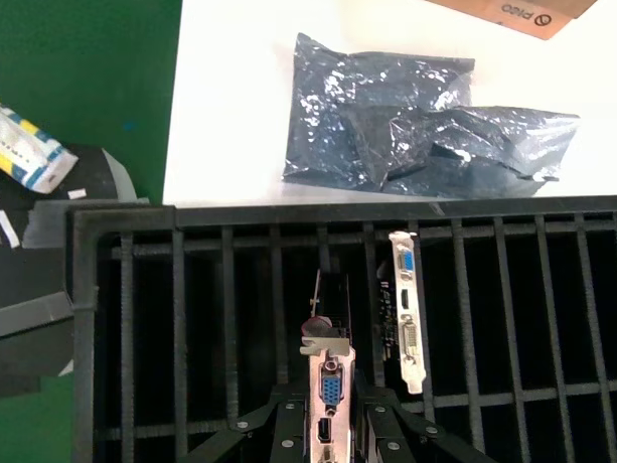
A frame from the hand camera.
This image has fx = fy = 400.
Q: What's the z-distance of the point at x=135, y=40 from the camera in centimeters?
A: approx. 117.4 cm
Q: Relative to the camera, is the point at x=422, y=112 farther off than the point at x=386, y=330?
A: yes
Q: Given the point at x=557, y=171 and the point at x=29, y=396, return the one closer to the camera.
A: the point at x=557, y=171
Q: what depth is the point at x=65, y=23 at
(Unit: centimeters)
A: approx. 115.7 cm
